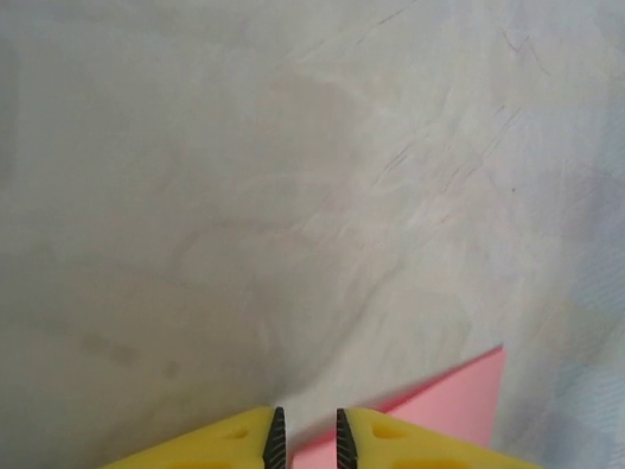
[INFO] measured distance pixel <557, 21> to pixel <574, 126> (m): 0.038
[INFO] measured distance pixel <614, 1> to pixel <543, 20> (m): 0.051
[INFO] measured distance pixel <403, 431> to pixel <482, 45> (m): 0.092
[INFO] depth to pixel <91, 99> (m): 0.061
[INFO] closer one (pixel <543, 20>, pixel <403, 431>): pixel <403, 431>
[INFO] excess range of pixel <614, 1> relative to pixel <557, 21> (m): 0.023
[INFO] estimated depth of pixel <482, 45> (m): 0.116
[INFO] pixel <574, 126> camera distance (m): 0.161
